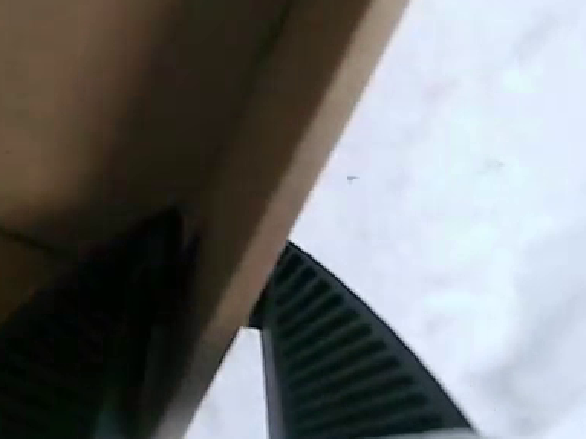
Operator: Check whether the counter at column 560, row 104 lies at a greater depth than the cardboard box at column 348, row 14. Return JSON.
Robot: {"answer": true}
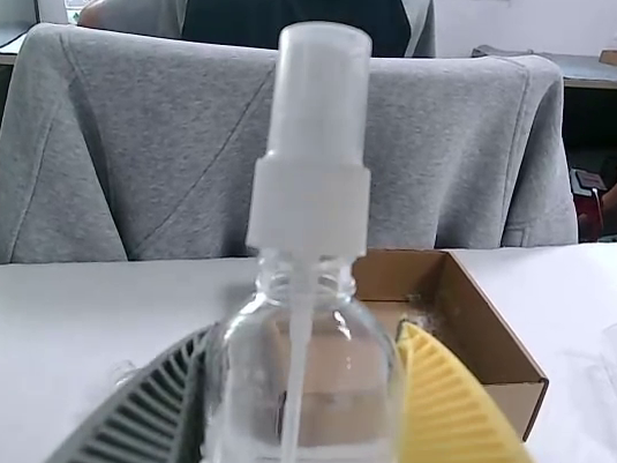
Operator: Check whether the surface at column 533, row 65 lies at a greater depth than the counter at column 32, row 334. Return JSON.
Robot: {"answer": true}
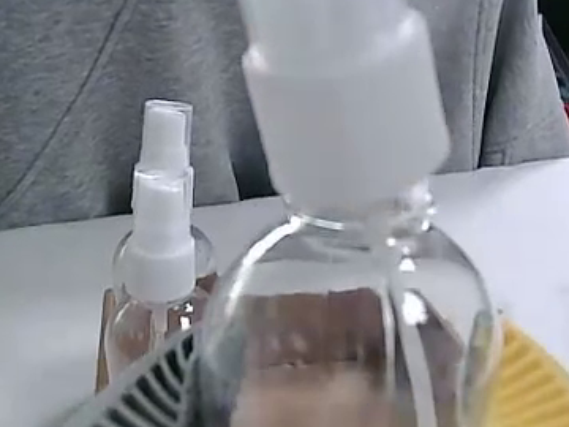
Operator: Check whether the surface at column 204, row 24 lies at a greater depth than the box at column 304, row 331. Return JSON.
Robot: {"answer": true}
